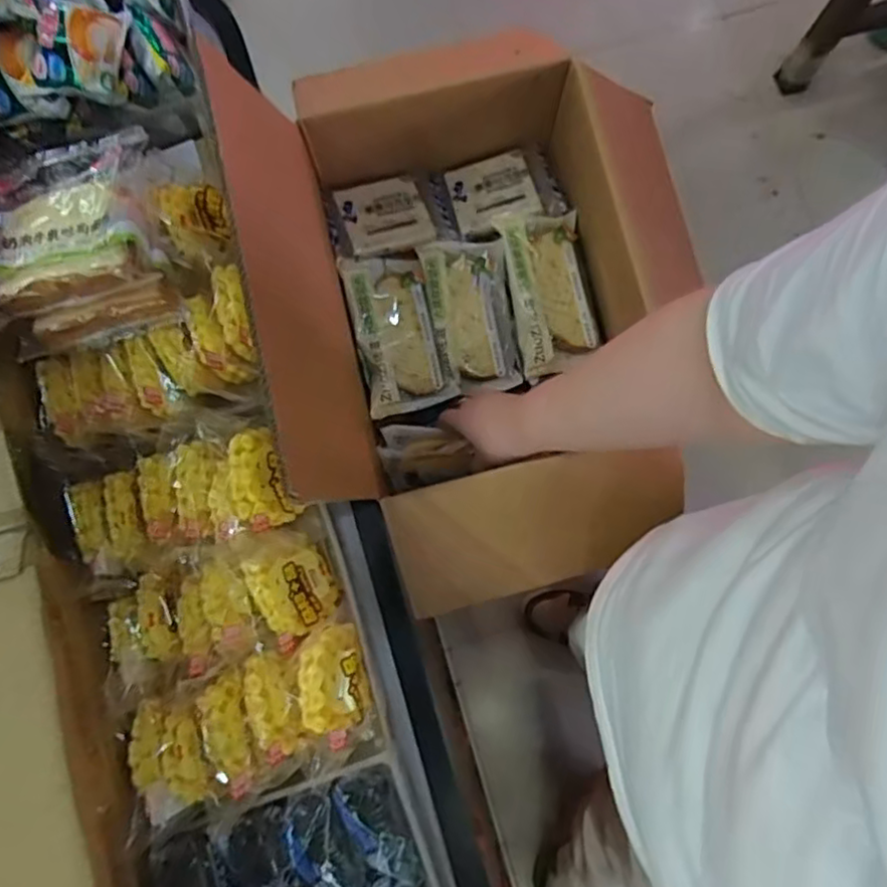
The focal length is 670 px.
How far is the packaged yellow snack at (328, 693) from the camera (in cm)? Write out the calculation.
Edge pixels: (319, 627), (341, 745)
Actual size ≈ 9.2 cm
Size in the image = √((341 − 319)² + (745 − 627)²) = 120 px
Distance = focal length × actual size ÷ size in the image = 670 × 9.2 ÷ 120 = 51.4 cm
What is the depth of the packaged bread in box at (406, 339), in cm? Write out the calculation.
Edge pixels: (383, 257), (416, 411)
Actual size ≈ 18.4 cm
Size in the image = √((416 − 383)² + (411 − 257)²) = 157 px
Distance = focal length × actual size ÷ size in the image = 670 × 18.4 ÷ 157 = 78.5 cm
